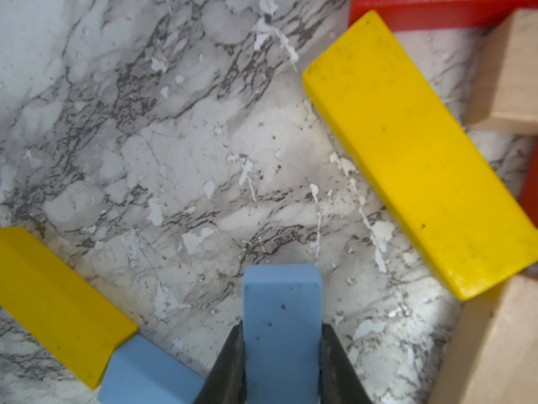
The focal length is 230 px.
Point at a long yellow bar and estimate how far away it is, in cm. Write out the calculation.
Pixel: (471, 232)
Edge pixels: (335, 42), (504, 279)
Apparent size = sqrt((504 - 335)^2 + (279 - 42)^2) = 291 px
True size: about 9.4 cm
Distance from the camera = focal length * true size / apparent size = 230 * 9.4 / 291 = 7.4 cm
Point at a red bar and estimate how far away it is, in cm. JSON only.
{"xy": [404, 14], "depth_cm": 7.7}
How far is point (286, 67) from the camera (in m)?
0.096
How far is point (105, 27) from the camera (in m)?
0.112
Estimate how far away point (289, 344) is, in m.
0.081
